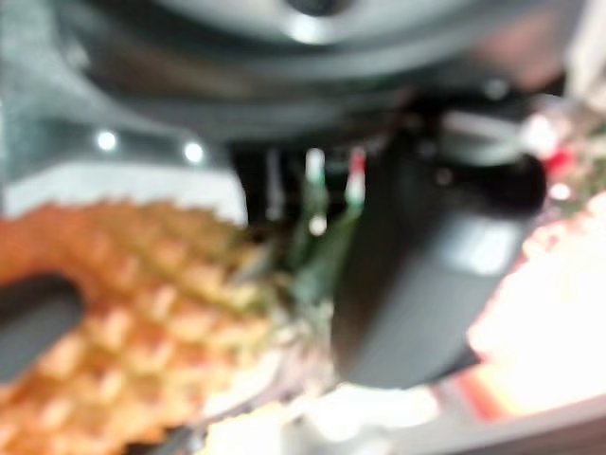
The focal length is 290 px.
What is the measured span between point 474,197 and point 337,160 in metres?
0.097

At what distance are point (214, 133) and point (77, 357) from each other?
12.2 centimetres

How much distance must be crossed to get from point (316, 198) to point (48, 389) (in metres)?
0.137

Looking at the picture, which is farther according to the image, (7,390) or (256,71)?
(7,390)

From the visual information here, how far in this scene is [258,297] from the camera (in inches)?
5.80

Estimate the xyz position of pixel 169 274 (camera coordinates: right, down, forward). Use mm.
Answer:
(-67, 16, 131)

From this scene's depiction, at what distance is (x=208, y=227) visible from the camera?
0.477ft

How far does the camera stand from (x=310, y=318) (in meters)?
0.161

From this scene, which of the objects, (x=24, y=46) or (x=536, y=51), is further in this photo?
(x=24, y=46)

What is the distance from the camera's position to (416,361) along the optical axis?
85 millimetres

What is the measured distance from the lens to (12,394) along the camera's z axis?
0.369 ft

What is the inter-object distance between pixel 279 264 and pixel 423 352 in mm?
94

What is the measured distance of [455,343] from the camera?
0.076 meters

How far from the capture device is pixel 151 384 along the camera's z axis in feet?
0.425

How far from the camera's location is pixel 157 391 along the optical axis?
0.129m

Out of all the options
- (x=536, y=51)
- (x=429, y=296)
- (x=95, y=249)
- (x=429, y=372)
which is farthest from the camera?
(x=95, y=249)

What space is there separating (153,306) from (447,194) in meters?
0.128

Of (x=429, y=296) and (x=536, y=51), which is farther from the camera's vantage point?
(x=429, y=296)

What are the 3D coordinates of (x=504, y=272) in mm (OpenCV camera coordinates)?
(38, 7, 58)

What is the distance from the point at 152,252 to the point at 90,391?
63 millimetres

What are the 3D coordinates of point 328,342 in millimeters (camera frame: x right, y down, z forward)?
(5, 41, 113)

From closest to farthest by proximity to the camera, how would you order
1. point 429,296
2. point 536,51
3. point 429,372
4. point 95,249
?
point 536,51 → point 429,296 → point 429,372 → point 95,249

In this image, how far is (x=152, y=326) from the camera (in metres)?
0.128
